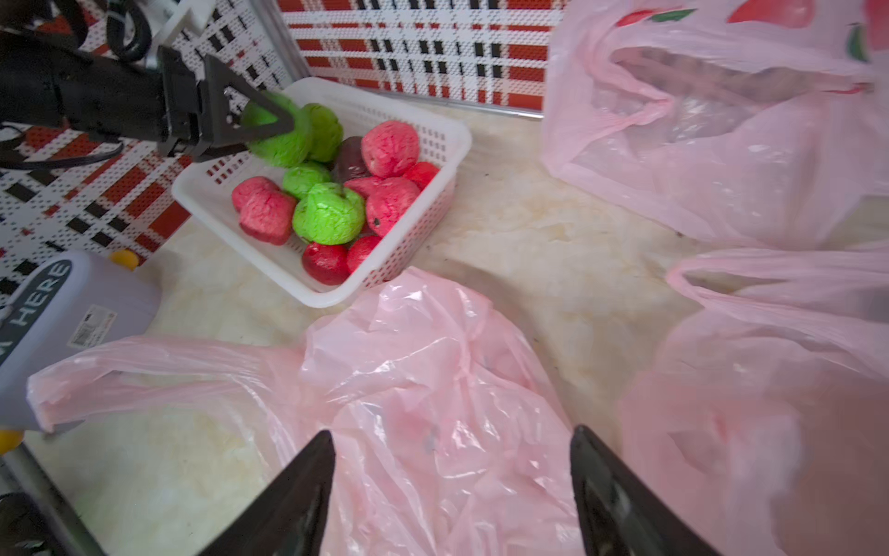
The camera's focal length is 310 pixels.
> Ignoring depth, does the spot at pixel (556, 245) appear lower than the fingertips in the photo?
Nope.
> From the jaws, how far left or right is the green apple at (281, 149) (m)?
Left: 0.200 m.
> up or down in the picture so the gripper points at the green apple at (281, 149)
Up.
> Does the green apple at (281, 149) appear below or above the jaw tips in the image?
Above.
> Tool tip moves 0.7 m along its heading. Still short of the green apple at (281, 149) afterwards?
Nope.
